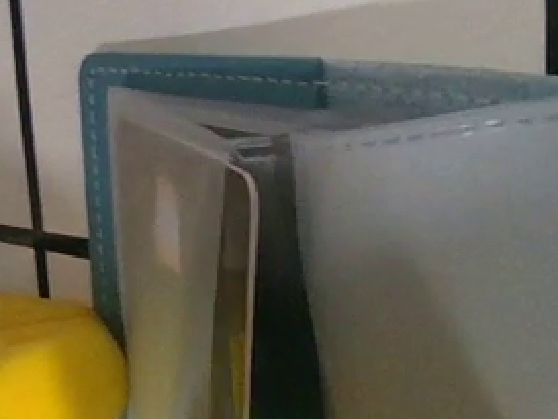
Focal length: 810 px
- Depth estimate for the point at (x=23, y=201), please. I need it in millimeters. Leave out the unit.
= 157
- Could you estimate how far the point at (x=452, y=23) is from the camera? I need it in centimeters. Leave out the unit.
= 10
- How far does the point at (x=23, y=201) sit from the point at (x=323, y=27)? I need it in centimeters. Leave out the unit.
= 8
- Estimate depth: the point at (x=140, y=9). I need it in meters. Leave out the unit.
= 0.13
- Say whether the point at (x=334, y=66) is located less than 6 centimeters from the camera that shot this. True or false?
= false
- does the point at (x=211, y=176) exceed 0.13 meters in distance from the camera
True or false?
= false
